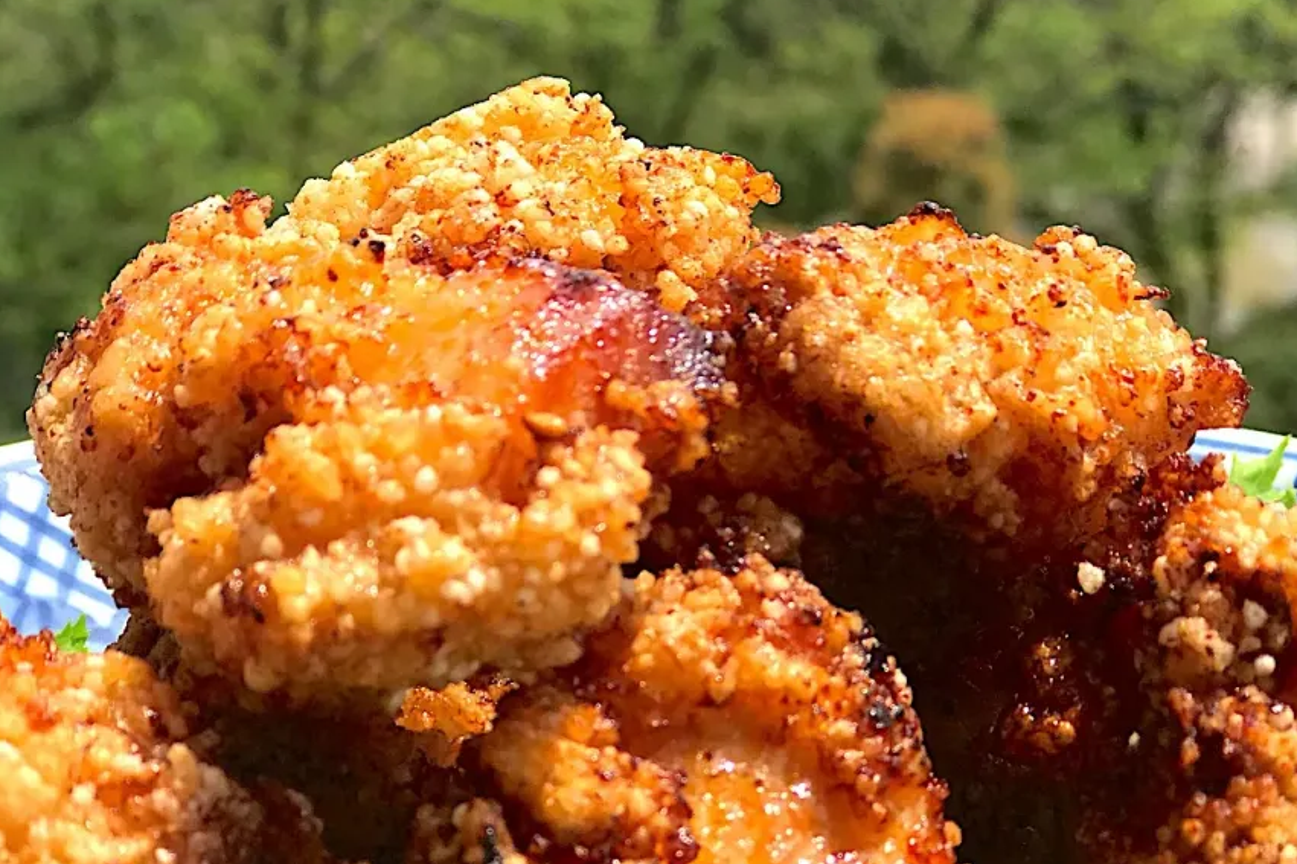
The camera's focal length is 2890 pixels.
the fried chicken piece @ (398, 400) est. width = 1.8 inches
